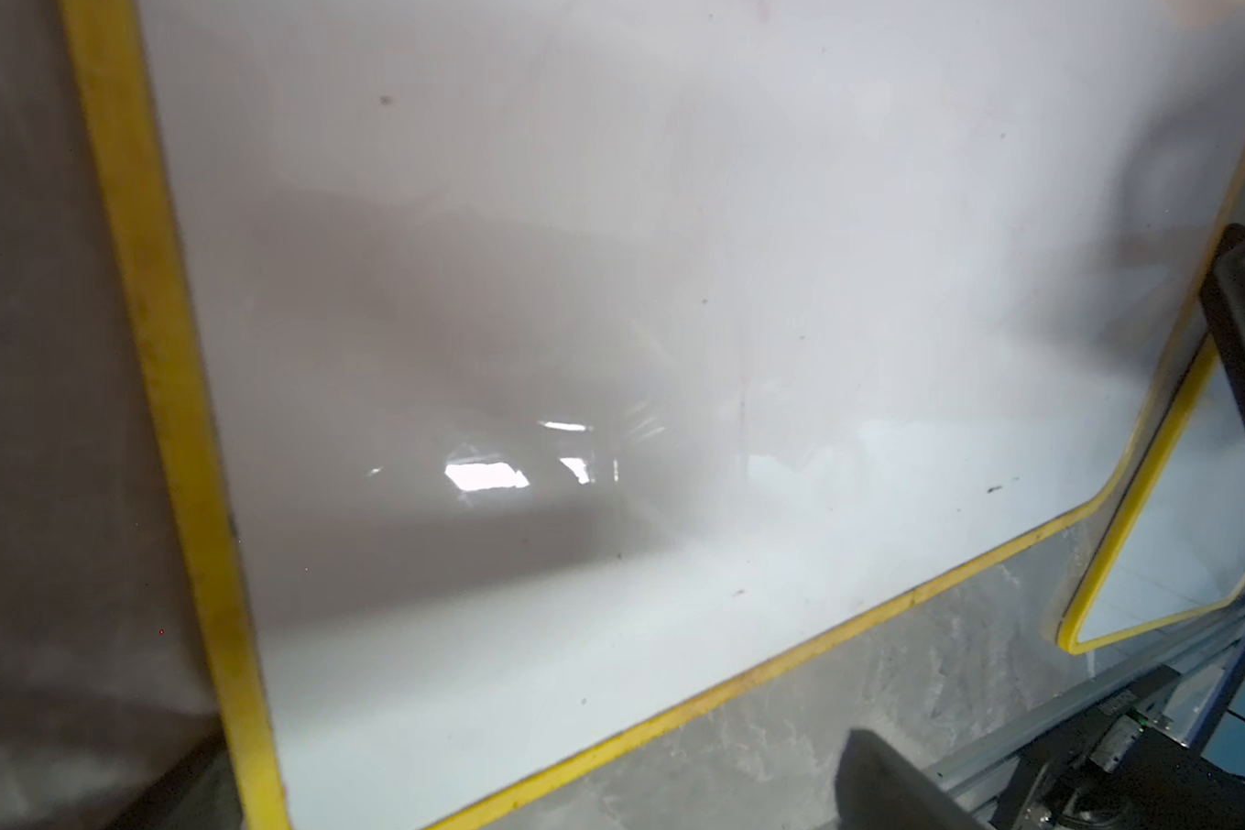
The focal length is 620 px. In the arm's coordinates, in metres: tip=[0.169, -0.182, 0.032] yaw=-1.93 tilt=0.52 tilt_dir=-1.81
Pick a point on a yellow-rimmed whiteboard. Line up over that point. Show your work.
Yellow-rimmed whiteboard: pixel (1199, 525)
Where the gripper would land: (494, 685)
Offset right in the image ≈ 0.371 m
Offset up in the image ≈ -0.080 m (as if seen from straight overhead; perspective puts the point's pixel above the landing spot)
Image right, in the arm's axes = (cos(yaw), sin(yaw)) = (cos(-1.93), sin(-1.93)) = (-0.352, -0.936)
Image up, in the arm's axes = (-sin(yaw), cos(yaw)) = (0.936, -0.352)
Move = offset right × image right + offset up × image up = 0.371 × (-0.352, -0.936) + (-0.080) × (0.936, -0.352) = (-0.205, -0.319) m
Goal = tip + move = (0.169, -0.182) + (-0.205, -0.319) = (-0.036, -0.501) m
Length of the move = √((-0.205)² + (-0.319)²) = 0.379 m
Lined up already (within 0.02 m)? 0.379 ≥ 0.02, so no
